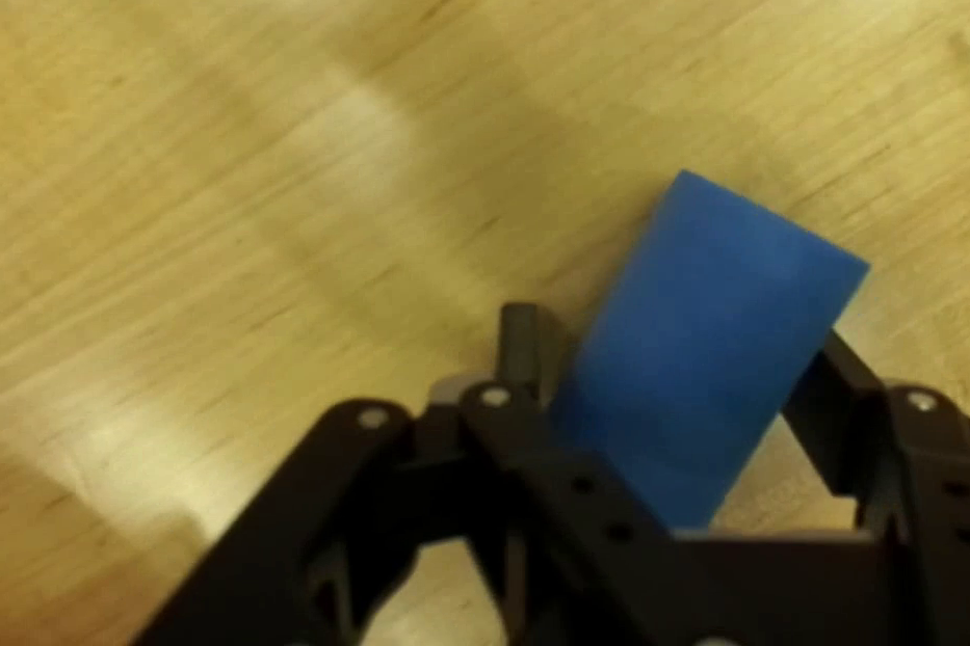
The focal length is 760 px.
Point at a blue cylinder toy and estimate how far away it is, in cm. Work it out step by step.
Pixel: (711, 345)
Edges: (607, 294), (782, 404)
Span in pixels = √((782 - 607)² + (404 - 294)²) = 207 px
Real span ≈ 3.8 cm
Depth = focal length · real span / span in pixels = 760 · 3.8 / 207 = 14.0 cm
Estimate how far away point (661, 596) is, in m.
0.074
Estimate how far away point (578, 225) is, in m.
0.161
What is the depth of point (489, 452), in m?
0.107
